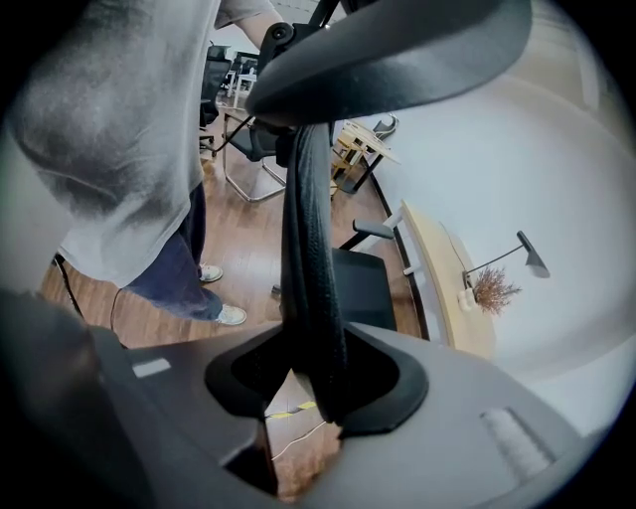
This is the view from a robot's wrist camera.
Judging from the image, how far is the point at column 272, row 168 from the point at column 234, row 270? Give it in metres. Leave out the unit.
1.261
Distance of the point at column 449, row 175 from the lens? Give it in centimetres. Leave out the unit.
127.5
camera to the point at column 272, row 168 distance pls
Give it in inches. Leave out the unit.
61.4
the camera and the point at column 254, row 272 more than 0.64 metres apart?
yes
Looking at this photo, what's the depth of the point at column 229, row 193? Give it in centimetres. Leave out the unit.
115.6
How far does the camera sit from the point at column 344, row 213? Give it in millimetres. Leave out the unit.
1726
